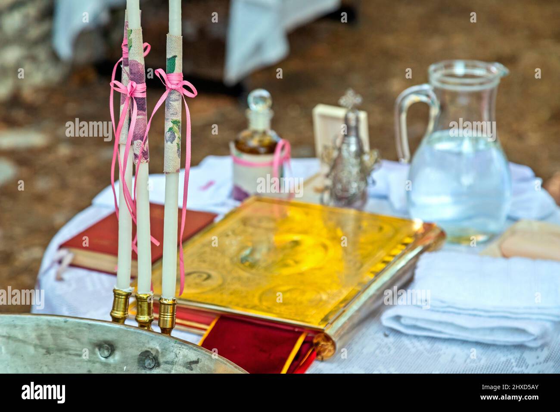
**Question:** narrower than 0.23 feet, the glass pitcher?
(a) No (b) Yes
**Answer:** (a) No

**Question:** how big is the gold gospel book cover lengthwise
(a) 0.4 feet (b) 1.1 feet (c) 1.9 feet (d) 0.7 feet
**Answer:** (b) 1.1 feet

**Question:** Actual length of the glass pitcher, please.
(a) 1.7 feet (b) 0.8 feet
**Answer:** (b) 0.8 feet

